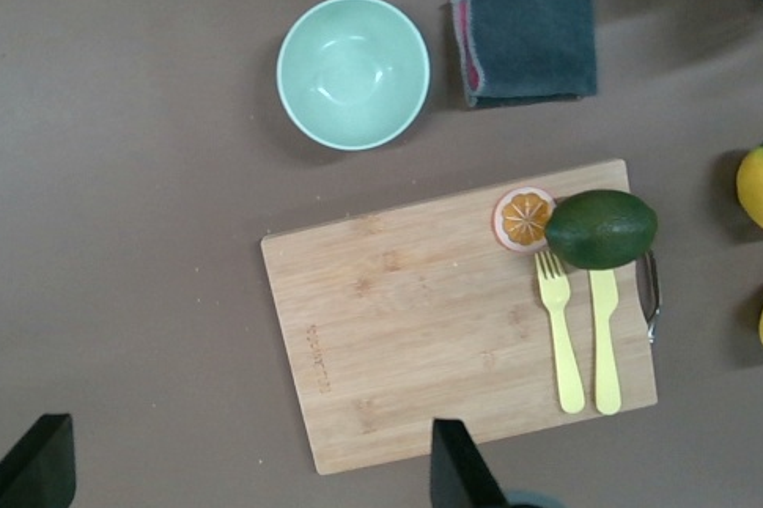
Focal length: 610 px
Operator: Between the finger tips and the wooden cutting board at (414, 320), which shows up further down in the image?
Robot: the finger tips
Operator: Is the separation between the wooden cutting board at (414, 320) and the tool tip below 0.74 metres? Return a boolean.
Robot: true
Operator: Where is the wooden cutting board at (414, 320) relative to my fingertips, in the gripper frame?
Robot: 0.121 metres right, 0.084 metres down and 0.383 metres forward
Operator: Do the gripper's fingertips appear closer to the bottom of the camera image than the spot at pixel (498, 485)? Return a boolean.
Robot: false
